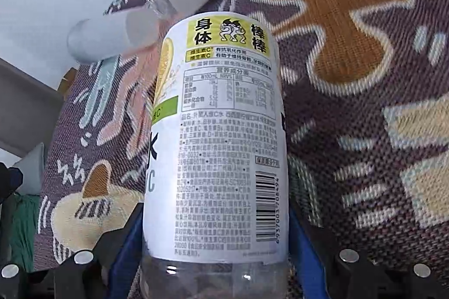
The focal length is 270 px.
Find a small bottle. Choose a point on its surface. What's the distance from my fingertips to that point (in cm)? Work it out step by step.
Where the fingertips would meet: pixel (216, 209), depth: about 12.9 cm
Small bottle: pixel (215, 225), depth: about 8.4 cm
Ahead = object depth - fingertip depth = 8.4 - 12.9 = -4.5 cm
Right of the fingertips: about -0.1 cm
Down from the fingertips: about -0.7 cm
Distance = sqrt(ahead^2 + right^2 + down^2) = sqrt((-4.5)^2 + (-0.1)^2 + (-0.7)^2) = 4.6 cm
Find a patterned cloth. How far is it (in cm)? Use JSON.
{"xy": [423, 58], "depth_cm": 11.3}
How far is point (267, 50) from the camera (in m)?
0.115
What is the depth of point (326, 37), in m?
0.165
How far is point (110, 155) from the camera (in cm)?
28.1
